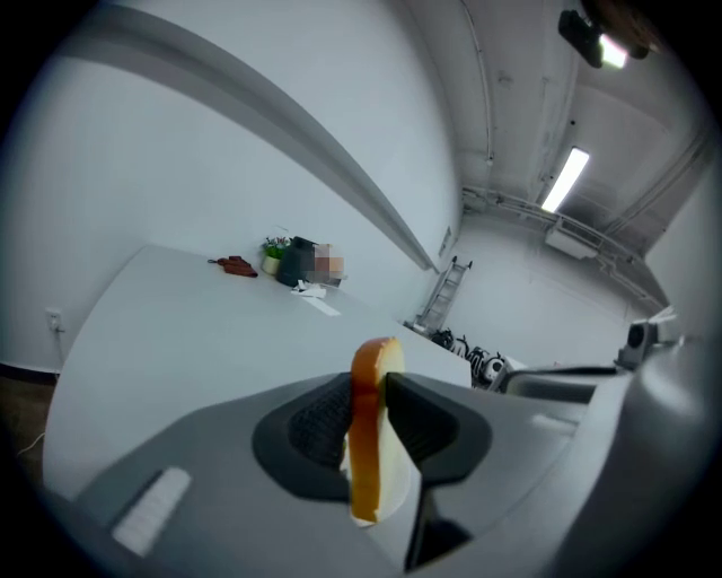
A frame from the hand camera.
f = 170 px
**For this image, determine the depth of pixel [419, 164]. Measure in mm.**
1256mm

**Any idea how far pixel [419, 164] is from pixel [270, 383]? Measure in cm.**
173.1cm

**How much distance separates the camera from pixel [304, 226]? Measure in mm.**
886mm

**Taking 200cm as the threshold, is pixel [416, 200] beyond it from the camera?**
no

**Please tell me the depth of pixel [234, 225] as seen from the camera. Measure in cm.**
60.6cm

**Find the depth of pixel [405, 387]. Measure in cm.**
8.6cm

